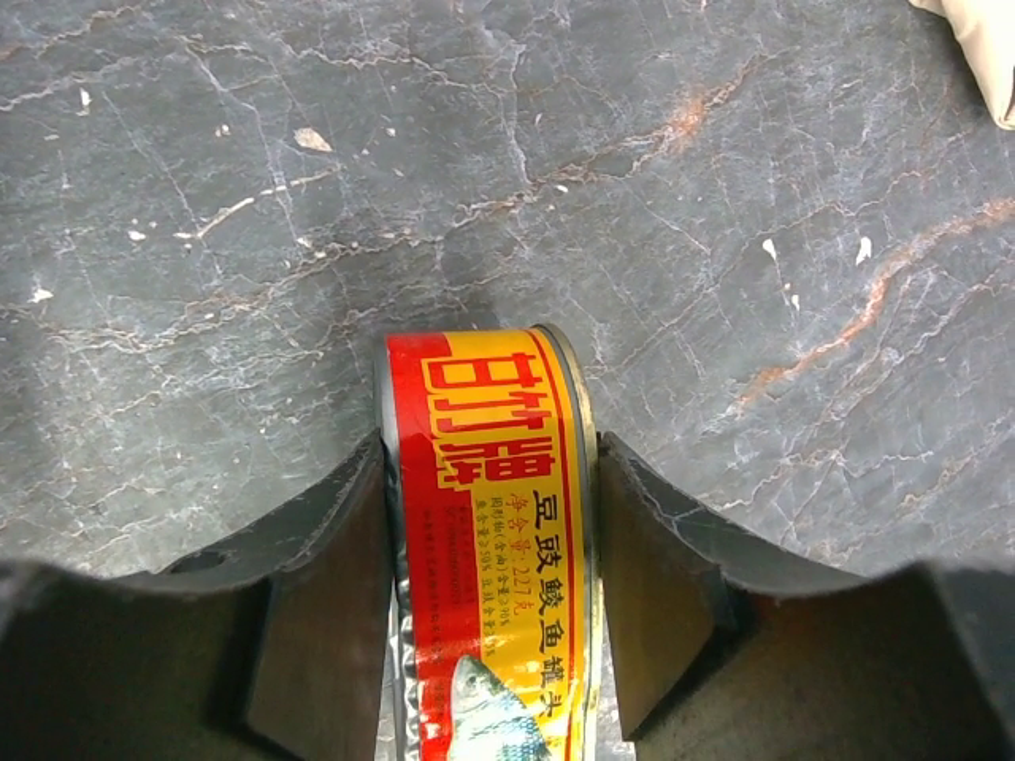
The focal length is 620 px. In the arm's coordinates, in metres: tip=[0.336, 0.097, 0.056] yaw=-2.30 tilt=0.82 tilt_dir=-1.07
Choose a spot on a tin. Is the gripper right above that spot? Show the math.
Tin: at (484, 411)
Where the gripper would land: (499, 452)
Offset right in the picture ≈ -0.009 m
Offset up in the picture ≈ 0.013 m
Picture right, in the arm's axes = (cos(yaw), sin(yaw)) = (cos(-2.30), sin(-2.30)) = (-0.666, -0.746)
Picture up, in the arm's axes = (-sin(yaw), cos(yaw)) = (0.746, -0.666)
Move = offset right · picture right + offset up · picture up = -0.009 · (-0.666, -0.746) + 0.013 · (0.746, -0.666) = (0.016, -0.002) m
Target = tip + move = (0.336, 0.097) + (0.016, -0.002) = (0.352, 0.095) m
Length of the move = √(0.016² + (-0.002)²) = 0.016 m
Lined up (within 0.02 m)? 0.016 < 0.02, so yes
